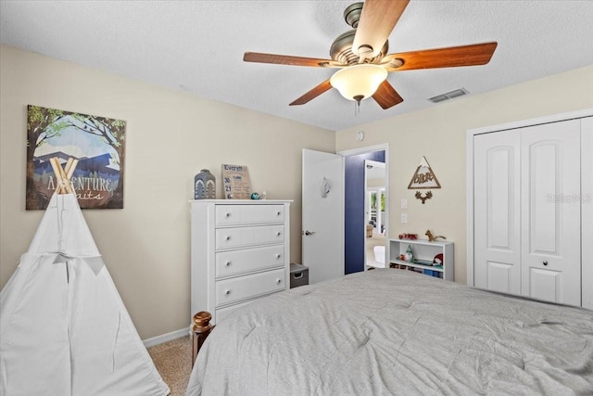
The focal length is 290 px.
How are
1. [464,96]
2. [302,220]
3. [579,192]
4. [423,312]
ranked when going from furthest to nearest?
1. [302,220]
2. [464,96]
3. [579,192]
4. [423,312]

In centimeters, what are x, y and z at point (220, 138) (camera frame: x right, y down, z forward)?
(-82, -64, 318)

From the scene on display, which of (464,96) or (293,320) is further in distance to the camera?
(464,96)

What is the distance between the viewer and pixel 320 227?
395cm

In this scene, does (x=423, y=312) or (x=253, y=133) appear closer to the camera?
(x=423, y=312)

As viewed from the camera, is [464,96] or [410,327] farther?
[464,96]

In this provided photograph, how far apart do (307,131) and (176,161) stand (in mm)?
1838

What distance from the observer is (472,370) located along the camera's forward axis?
3.23ft

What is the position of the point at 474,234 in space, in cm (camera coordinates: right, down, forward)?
(181, 37, 297)

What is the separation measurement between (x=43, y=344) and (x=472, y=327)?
244 cm

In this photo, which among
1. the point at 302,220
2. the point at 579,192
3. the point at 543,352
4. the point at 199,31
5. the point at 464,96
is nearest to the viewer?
the point at 543,352

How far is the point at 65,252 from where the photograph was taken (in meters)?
2.05

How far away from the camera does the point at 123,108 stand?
8.40 ft

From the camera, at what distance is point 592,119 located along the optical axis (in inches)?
92.1

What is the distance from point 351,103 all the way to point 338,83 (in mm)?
1632

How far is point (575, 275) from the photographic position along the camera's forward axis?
95.0 inches

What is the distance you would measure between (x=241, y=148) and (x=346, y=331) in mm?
2522

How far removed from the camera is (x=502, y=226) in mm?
2801

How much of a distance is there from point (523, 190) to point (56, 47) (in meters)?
3.94

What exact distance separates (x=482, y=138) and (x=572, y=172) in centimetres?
76

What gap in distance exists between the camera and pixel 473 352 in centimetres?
109

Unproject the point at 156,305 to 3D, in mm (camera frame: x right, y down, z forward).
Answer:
(-1309, 1002, 2736)

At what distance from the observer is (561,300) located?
2.47m
